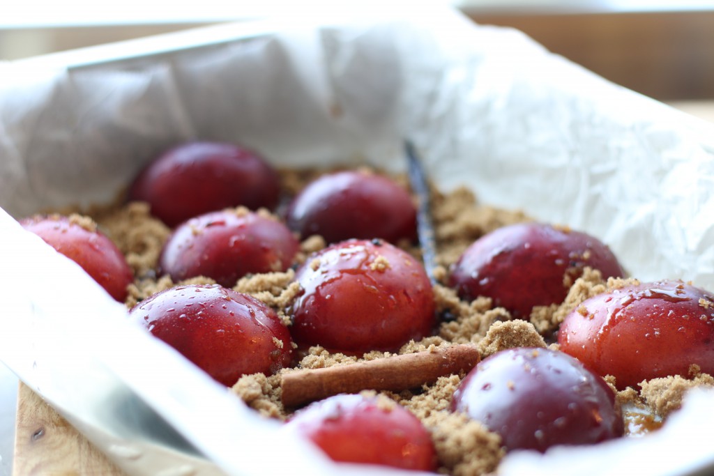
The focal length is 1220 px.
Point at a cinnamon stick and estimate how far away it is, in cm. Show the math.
Pixel: (377, 374)
Edge pixels: (283, 391), (480, 357)
Apparent span = sqrt((480 - 283)**2 + (391 - 357)**2) = 200 px
Actual span ~ 6.3 cm
Distance = focal length * actual span / apparent span = 1220 * 6.3 / 200 = 38.4 cm
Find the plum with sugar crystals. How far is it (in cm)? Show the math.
Pixel: (528, 265)
Edge pixels: (450, 278), (613, 254)
Apparent span = sqrt((613 - 450)**2 + (278 - 254)**2) = 165 px
Actual span ~ 5.8 cm
Distance = focal length * actual span / apparent span = 1220 * 5.8 / 165 = 42.9 cm
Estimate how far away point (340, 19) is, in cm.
56.2
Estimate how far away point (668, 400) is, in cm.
37.4
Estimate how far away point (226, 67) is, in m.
0.55
